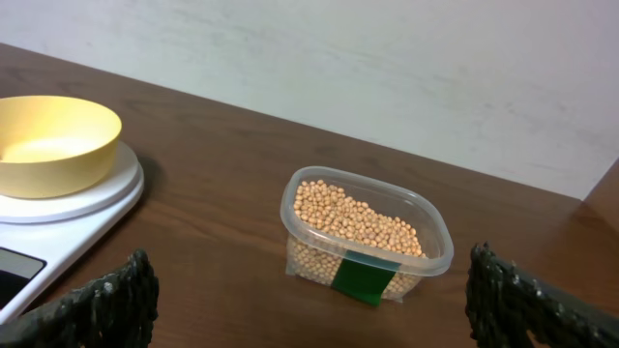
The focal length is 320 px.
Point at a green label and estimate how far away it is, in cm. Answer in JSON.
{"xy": [362, 279], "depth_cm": 27.8}
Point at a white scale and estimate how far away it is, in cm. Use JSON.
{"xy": [52, 227], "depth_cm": 25.8}
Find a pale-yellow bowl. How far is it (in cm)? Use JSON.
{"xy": [59, 130], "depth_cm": 30.8}
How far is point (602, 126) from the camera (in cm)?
55.9
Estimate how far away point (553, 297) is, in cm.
6.9
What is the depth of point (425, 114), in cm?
58.3
